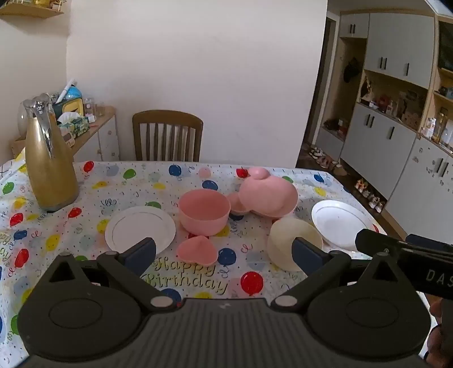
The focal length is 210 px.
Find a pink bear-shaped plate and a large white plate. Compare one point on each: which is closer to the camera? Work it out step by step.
Pink bear-shaped plate: at (197, 249), depth: about 39.2 cm
Large white plate: at (134, 224), depth: about 44.0 cm
Compare the depths: 39.2 < 44.0
Answer: pink bear-shaped plate
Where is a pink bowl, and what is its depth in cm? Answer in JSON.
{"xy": [203, 209], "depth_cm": 48.1}
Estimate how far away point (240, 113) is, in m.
1.292
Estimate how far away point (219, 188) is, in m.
0.606
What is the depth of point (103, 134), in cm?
97.2
